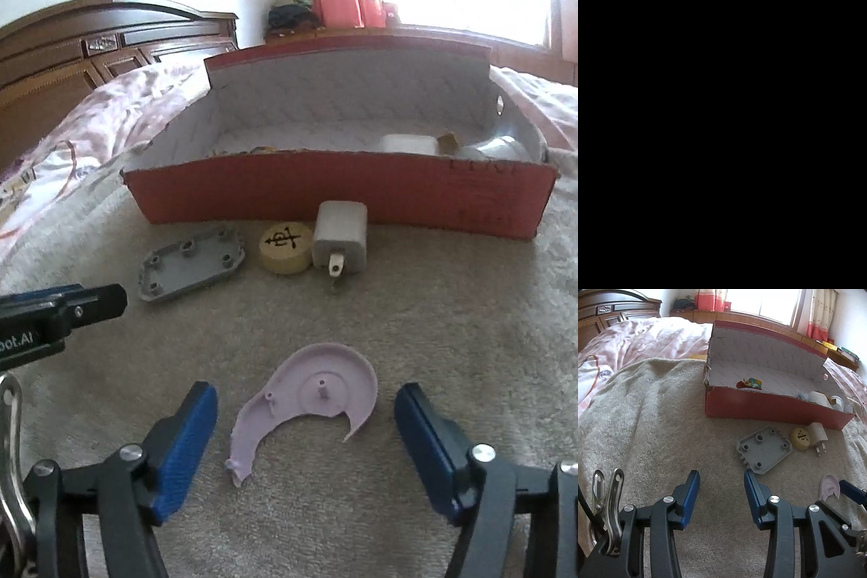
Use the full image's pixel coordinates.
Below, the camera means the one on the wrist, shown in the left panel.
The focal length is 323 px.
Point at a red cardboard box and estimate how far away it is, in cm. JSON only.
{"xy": [345, 197], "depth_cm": 16.8}
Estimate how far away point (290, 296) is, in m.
0.160
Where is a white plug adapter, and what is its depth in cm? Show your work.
Position in the image: (340, 240)
Endpoints: (313, 236), (366, 237)
Size in pixels = √((366 - 313)² + (237 - 236)²) = 53 px
Real size ≈ 2.5 cm
Depth = focal length × real size / size in pixels = 323 × 2.5 / 53 = 15.2 cm
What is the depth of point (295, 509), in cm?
10.0
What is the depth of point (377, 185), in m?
0.157
